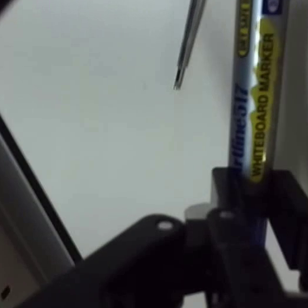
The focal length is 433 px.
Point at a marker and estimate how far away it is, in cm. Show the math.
Location: (263, 64)
Edge pixels: (233, 58), (283, 63)
Size in the image = √((283 - 233)² + (63 - 58)²) = 50 px
Actual size ≈ 1.7 cm
Distance from the camera = focal length × actual size / size in the image = 433 × 1.7 / 50 = 14.7 cm
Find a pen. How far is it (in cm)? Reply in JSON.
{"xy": [192, 22], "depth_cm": 23.6}
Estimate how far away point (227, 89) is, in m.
0.255
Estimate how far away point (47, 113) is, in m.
0.286
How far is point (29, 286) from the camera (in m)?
0.486
